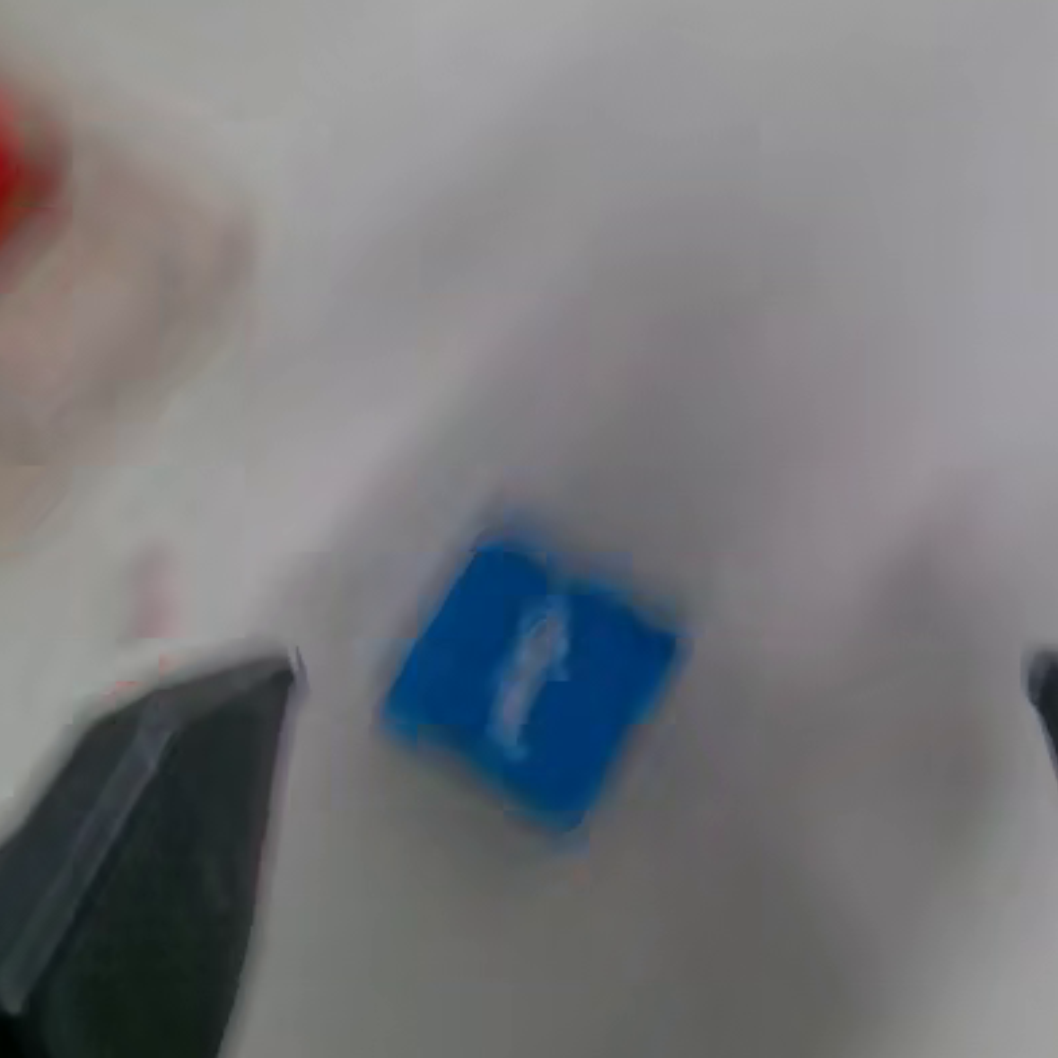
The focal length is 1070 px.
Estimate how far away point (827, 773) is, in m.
0.130
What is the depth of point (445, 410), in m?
0.149
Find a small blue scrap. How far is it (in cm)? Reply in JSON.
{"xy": [531, 674], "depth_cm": 12.9}
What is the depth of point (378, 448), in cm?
14.8
